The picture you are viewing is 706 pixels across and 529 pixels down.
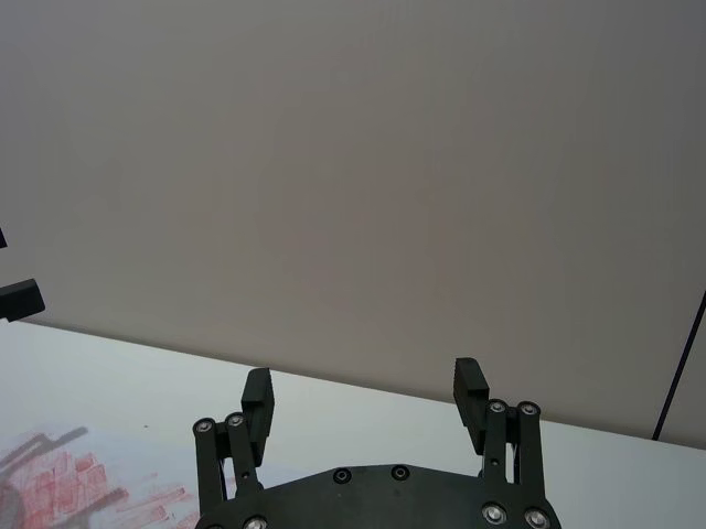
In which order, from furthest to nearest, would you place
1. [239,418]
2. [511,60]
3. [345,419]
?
1. [345,419]
2. [511,60]
3. [239,418]

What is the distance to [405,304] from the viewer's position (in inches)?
17.31

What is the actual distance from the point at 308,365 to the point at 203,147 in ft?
0.846

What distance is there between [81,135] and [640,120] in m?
0.522

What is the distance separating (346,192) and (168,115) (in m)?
0.192

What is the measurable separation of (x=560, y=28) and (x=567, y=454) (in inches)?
14.15

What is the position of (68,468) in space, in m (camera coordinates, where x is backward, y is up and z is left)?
(-0.349, -0.167, 0.233)

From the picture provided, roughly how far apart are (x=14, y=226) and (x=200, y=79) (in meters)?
0.311

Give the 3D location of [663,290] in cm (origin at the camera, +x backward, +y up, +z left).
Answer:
(-38.0, -2.3, -27.3)

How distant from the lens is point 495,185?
0.378 meters

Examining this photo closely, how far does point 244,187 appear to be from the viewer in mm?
430

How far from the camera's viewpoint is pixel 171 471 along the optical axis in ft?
1.157

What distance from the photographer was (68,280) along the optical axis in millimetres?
524

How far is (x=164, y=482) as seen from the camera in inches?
13.52

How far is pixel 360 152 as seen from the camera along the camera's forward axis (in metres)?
0.392

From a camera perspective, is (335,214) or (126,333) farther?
(126,333)

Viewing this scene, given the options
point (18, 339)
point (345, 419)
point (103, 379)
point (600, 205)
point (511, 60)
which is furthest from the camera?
point (18, 339)

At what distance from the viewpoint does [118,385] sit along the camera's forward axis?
0.446 metres

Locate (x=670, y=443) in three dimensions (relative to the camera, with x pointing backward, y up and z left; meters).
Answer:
(-0.429, -0.179, -0.315)

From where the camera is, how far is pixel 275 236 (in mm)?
442

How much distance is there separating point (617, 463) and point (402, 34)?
1.361ft

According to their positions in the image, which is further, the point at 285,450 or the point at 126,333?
the point at 126,333

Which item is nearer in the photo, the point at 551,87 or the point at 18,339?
the point at 551,87
